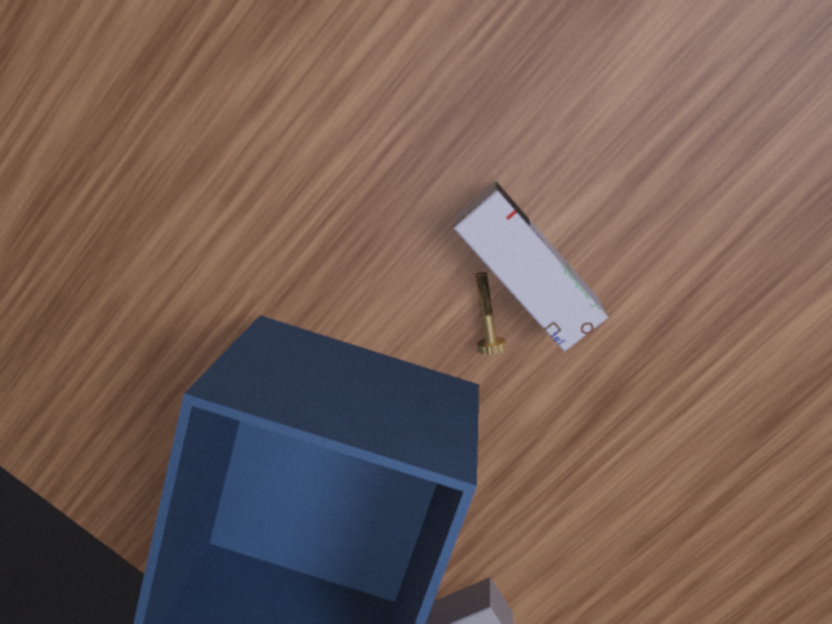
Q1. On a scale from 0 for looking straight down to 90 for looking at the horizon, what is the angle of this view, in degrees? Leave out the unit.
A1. 18

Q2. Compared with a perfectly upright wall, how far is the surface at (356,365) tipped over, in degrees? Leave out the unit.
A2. 0

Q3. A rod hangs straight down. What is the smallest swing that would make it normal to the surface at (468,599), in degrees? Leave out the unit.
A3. 90

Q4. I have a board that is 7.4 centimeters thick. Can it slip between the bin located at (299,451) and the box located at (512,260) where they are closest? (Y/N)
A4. N

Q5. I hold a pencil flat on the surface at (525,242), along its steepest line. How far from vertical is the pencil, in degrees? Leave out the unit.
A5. 90

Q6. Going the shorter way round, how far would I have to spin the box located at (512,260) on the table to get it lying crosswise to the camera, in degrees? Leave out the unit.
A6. 48

